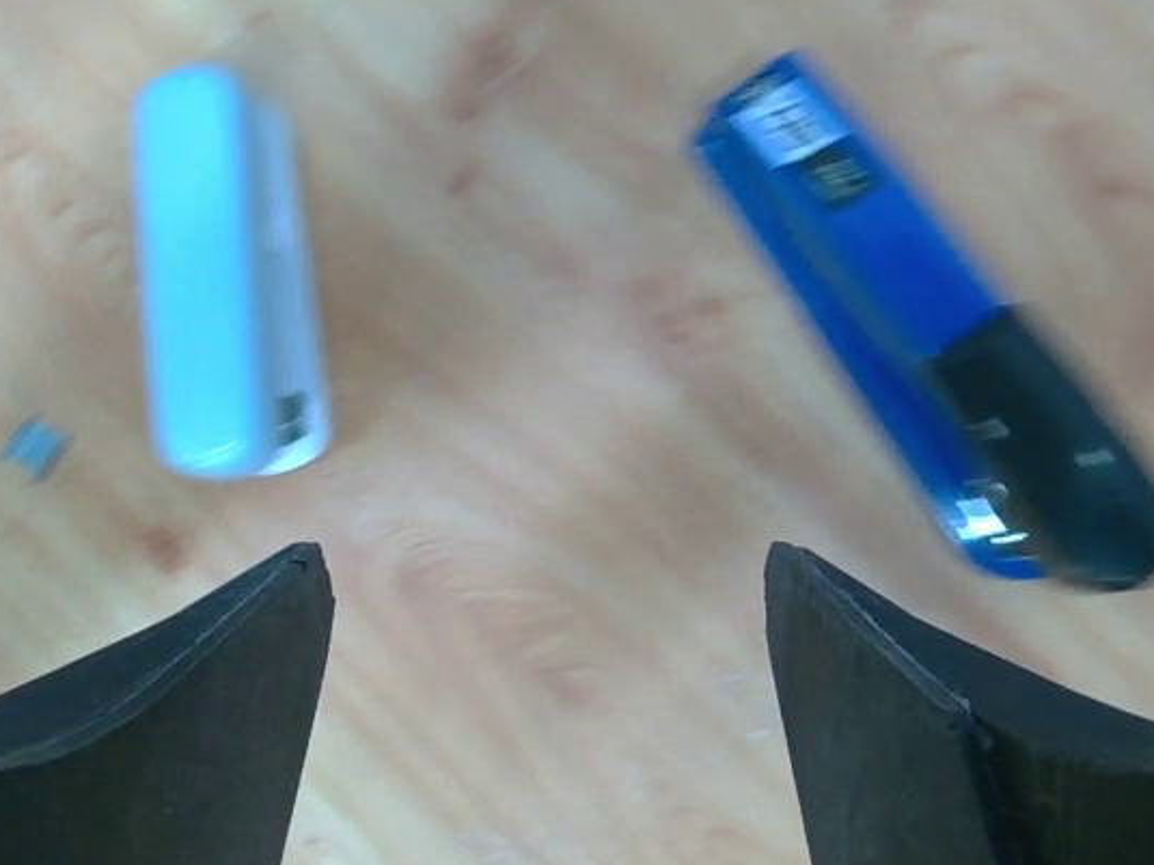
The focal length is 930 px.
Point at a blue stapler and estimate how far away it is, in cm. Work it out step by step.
Pixel: (1049, 501)
Endpoints: (732, 91), (1114, 590)
Apparent size = sqrt((1114 - 732)^2 + (590 - 91)^2) = 628 px
True size ≈ 13.9 cm
Depth = focal length * true size / apparent size = 930 * 13.9 / 628 = 20.6 cm
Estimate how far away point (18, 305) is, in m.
0.28
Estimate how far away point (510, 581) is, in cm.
27.1
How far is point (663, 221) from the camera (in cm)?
25.7
